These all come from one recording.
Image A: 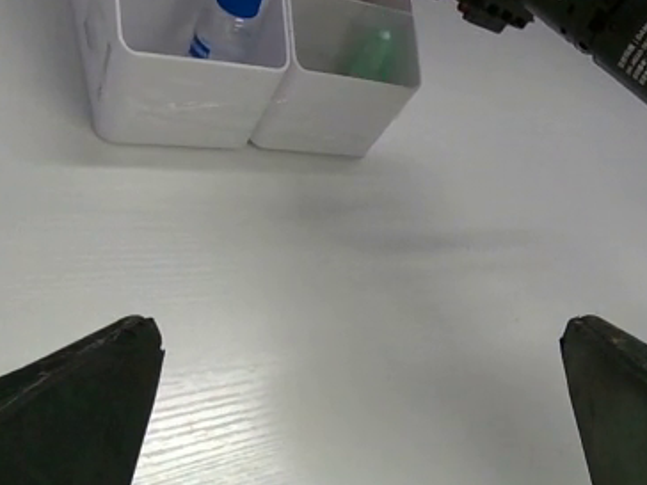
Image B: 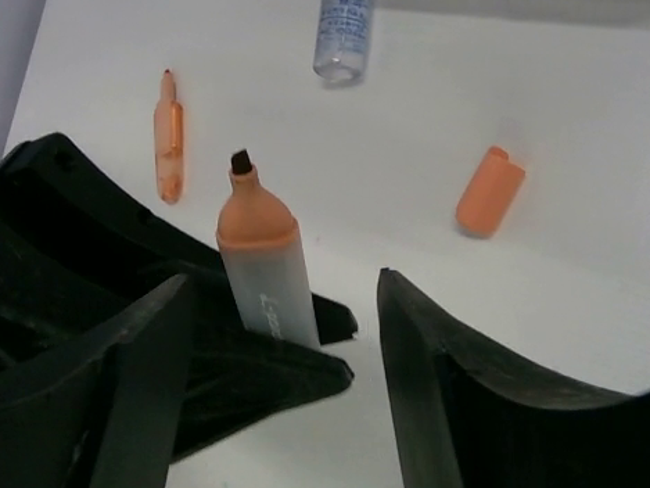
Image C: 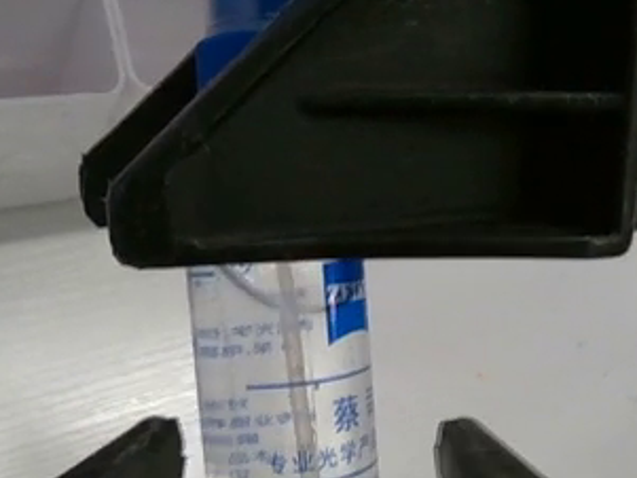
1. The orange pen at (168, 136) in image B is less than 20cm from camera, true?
no
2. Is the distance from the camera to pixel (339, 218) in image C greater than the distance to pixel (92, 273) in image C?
no
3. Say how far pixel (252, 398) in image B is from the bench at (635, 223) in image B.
Roughly 19.4cm in a straight line.
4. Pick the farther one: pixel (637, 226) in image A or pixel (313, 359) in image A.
Pixel (637, 226) in image A, I'd say.
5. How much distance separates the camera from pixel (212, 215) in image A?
40.2cm from the camera.
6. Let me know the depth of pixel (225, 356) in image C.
It's 13.8cm away.
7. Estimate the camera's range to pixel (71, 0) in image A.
I'd estimate 44.7cm.
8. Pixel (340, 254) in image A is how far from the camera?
The camera is 42.6cm from pixel (340, 254) in image A.
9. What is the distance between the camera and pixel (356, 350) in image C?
I'd estimate 14.2cm.
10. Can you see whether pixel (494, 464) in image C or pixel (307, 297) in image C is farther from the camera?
It would be pixel (307, 297) in image C.
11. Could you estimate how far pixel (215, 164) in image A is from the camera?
Somewhere near 42.6cm.
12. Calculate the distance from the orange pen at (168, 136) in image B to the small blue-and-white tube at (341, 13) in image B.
It's about 18.2cm.
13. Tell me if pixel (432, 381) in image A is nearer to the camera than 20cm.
no
